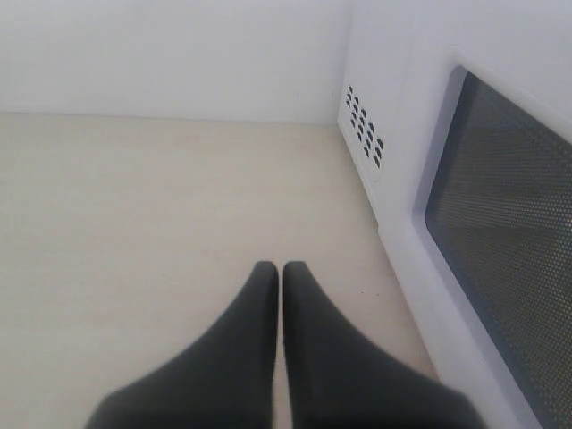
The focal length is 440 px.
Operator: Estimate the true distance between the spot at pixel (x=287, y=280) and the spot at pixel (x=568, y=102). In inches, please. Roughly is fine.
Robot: Approximately 7 in.
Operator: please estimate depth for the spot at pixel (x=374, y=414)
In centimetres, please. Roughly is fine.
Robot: Approximately 5 cm.
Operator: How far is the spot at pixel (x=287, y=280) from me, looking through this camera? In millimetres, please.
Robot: Approximately 102 mm.
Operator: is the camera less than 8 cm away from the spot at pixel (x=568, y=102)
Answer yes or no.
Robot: No.
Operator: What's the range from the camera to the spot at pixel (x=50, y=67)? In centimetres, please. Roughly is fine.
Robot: Approximately 63 cm.
